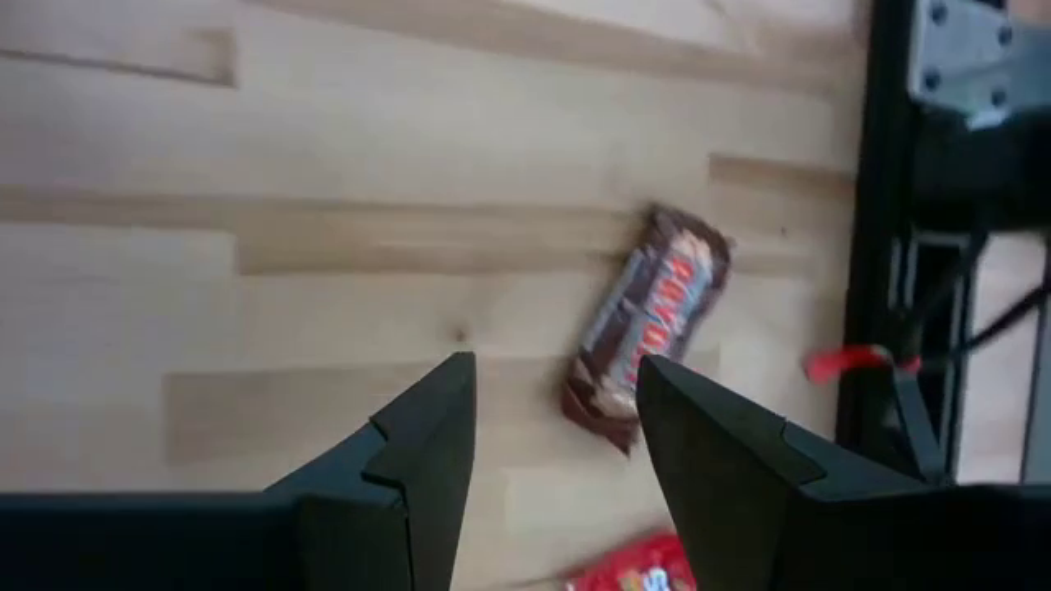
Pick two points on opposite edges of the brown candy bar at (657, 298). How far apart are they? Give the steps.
True size ≈ 9.7 cm
Edge pixels: (588, 429), (700, 219)
Apparent size = √((700 - 588)² + (429 - 219)²) = 238 px
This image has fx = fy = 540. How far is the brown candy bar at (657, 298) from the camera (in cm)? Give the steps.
Depth = focal length × true size / apparent size = 540 × 9.7 / 238 = 22.0 cm
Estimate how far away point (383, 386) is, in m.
0.19
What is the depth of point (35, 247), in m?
0.15
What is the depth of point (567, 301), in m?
0.21
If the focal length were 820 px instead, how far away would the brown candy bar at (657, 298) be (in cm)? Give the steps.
Depth = focal length × true size / apparent size = 820 × 9.7 / 238 = 33.4 cm
